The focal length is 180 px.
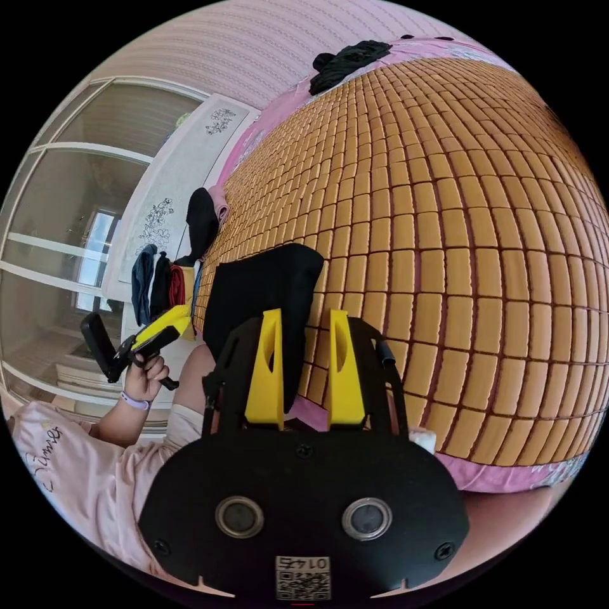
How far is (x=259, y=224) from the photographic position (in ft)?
1.115

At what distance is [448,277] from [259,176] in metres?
0.536

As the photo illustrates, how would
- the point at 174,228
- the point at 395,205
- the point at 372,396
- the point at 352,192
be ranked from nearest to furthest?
the point at 372,396
the point at 395,205
the point at 352,192
the point at 174,228

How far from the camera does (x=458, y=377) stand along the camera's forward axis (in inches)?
3.64

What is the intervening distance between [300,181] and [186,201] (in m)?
1.043

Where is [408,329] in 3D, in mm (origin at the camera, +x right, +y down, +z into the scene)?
(83, 15, 127)

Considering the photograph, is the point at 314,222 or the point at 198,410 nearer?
the point at 314,222

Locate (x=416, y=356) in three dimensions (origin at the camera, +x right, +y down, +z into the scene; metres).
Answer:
(0.086, 0.035, 0.118)

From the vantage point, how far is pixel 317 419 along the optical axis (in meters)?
0.182

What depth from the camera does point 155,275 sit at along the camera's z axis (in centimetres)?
52.1

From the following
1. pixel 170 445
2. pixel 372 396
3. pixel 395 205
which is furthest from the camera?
pixel 170 445

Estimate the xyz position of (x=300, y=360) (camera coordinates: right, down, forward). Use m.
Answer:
(-0.004, 0.054, 0.192)

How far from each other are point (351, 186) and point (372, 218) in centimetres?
6.6

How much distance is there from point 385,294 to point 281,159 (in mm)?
429

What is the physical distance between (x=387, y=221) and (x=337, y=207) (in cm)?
7.3

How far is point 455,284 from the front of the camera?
0.105 m

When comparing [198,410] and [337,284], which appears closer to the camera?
[337,284]

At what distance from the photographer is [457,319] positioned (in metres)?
0.101

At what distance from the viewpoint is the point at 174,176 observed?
760 mm

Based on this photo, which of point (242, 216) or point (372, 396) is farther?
point (242, 216)

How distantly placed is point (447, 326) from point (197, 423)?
452 millimetres

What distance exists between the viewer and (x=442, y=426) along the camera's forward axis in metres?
0.090

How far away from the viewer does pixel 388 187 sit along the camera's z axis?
0.154 m
